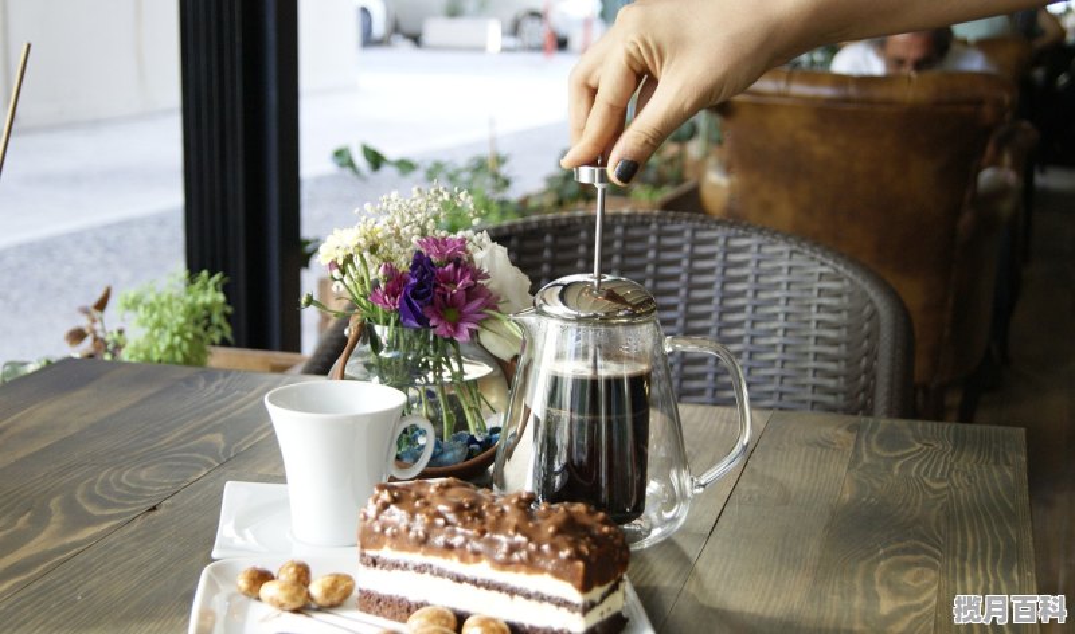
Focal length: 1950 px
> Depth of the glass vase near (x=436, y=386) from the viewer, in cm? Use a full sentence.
The z-distance from the camera to the glass vase near (x=436, y=386) is 136.8 centimetres.
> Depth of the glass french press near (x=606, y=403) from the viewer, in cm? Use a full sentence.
The z-distance from the camera to the glass french press near (x=606, y=403) is 124.5 centimetres.
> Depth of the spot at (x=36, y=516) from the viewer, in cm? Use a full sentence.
The z-distance from the camera to the spot at (x=36, y=516) is 134.5 centimetres.
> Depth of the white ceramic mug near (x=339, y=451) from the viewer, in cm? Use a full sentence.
The z-distance from the camera to the white ceramic mug near (x=339, y=451) is 125.4 centimetres.
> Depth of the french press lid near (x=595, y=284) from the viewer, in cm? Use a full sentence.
The z-distance from the camera to the french press lid near (x=595, y=284) is 125.6 centimetres.
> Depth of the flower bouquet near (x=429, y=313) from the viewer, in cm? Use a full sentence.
The z-distance from the camera to the flower bouquet near (x=429, y=313) is 132.5 centimetres.
